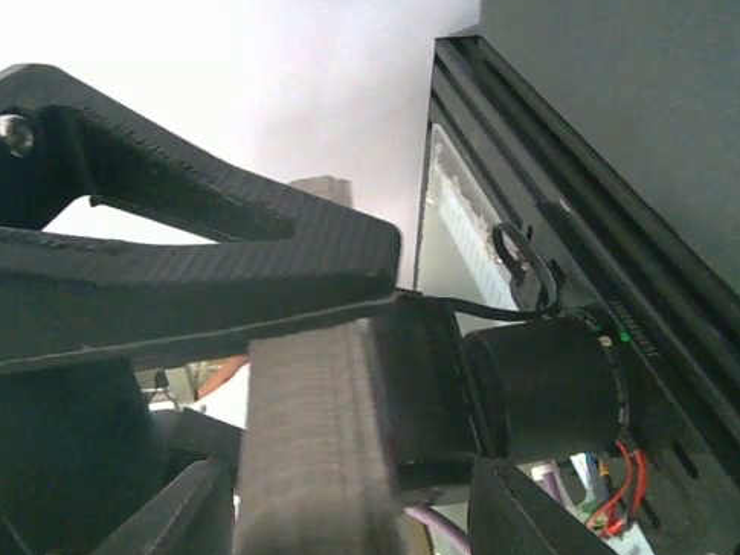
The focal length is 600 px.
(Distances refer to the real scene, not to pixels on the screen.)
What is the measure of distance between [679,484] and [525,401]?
67 millimetres

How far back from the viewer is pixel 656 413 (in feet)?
0.81

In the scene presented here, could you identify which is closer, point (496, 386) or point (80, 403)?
point (80, 403)

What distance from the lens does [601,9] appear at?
0.27 meters

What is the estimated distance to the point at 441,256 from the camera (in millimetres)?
537

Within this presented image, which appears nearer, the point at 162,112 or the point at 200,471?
the point at 200,471

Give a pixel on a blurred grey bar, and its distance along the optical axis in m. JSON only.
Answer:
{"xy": [310, 494], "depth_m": 0.069}

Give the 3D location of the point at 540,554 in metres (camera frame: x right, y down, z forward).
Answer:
(0.018, 0.029, 0.064)

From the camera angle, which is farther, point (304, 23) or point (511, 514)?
point (304, 23)

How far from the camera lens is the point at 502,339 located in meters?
0.26

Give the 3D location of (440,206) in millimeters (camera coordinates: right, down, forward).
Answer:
(60, -61, 521)

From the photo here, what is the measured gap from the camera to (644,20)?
241mm

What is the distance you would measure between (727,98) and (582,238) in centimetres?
10.6

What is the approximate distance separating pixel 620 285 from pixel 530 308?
0.07 metres

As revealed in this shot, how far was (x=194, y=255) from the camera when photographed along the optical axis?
82mm

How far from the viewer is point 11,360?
0.08 meters

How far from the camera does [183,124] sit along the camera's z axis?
50.0 centimetres

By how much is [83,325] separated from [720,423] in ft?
0.73
